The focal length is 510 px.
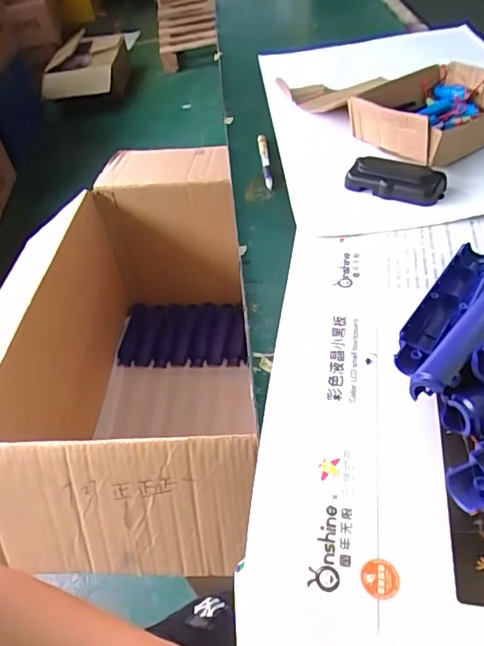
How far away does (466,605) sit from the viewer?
29.2cm

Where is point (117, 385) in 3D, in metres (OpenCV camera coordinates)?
(-0.255, 0.128, 1.046)

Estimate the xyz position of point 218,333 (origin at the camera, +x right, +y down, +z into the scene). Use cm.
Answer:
(-4.6, 2.0, 101.2)

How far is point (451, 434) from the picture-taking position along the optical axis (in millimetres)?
371

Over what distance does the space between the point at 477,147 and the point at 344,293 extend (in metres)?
0.326

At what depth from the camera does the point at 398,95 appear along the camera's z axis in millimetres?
732

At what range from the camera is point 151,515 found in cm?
57.6

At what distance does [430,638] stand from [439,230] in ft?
1.265

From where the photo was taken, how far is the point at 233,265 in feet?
3.517

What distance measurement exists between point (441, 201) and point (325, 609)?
445mm

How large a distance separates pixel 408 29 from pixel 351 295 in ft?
2.688

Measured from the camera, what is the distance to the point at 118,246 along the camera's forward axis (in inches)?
41.21

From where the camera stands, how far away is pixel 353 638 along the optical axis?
0.926 ft

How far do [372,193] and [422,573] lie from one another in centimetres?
41.4

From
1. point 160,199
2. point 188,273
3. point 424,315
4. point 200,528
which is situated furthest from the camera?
point 188,273

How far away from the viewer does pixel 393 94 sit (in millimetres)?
727

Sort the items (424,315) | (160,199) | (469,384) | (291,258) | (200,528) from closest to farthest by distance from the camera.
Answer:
(469,384)
(424,315)
(291,258)
(200,528)
(160,199)

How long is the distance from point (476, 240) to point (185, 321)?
2.133 feet

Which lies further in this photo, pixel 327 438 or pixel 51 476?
pixel 51 476

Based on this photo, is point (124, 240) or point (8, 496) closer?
point (8, 496)

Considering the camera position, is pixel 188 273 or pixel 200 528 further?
pixel 188 273

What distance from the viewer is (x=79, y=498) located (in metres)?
0.573

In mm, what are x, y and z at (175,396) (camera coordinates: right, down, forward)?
(-132, 146, 1021)
